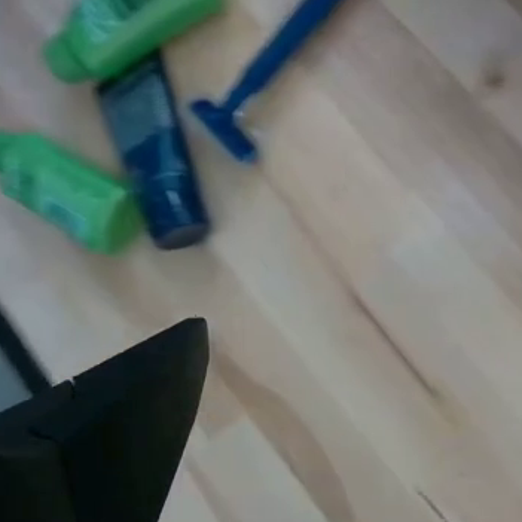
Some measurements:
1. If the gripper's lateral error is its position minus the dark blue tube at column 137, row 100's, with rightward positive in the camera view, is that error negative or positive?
positive
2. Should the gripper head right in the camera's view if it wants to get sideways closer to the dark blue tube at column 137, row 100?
no
